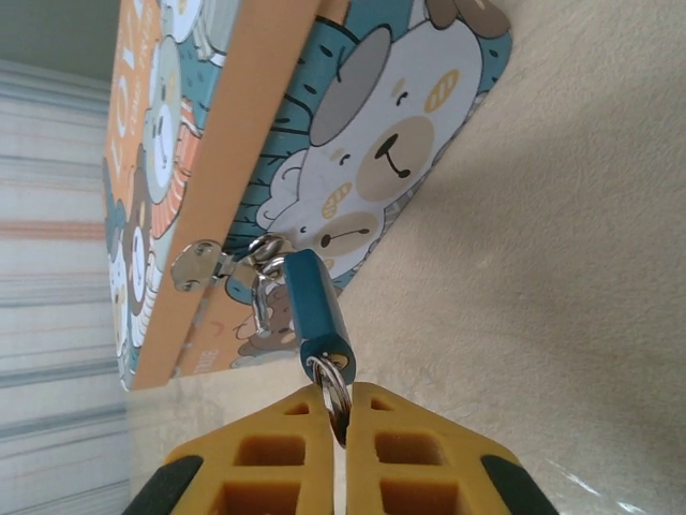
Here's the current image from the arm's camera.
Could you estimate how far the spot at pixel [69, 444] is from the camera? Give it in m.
About 0.631 meters
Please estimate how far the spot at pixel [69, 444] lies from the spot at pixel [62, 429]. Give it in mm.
About 25 millimeters
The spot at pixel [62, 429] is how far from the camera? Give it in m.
About 0.631 meters
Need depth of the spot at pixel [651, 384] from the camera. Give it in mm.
About 83 millimeters
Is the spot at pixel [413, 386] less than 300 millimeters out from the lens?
Yes
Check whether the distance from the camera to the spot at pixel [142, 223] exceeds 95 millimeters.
Yes
